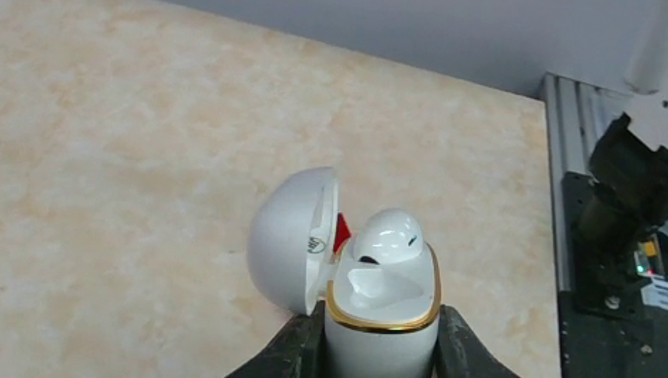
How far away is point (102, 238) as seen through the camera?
541mm

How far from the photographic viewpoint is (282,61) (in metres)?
0.778

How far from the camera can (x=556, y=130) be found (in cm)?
76.2

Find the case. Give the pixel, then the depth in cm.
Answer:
(380,364), 11.0 cm

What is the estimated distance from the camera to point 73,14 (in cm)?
77.9

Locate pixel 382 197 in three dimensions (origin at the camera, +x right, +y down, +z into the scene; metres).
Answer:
(0.050, 0.009, 0.629)

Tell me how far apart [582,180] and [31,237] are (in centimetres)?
56.0

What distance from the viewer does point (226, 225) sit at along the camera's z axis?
0.572 metres

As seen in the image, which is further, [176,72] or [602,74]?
[602,74]

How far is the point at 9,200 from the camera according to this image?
0.556 m

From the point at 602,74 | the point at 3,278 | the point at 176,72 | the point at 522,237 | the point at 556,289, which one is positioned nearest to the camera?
the point at 3,278

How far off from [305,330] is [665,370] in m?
0.513

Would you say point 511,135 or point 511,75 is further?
point 511,75

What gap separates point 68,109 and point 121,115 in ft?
0.169

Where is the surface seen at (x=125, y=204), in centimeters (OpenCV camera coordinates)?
(-18.9, 1.5, 57.2)

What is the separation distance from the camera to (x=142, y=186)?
0.593m

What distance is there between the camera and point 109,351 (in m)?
0.464

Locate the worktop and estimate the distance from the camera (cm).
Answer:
[48, 159], 59.9 cm

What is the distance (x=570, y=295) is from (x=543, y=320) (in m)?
0.045
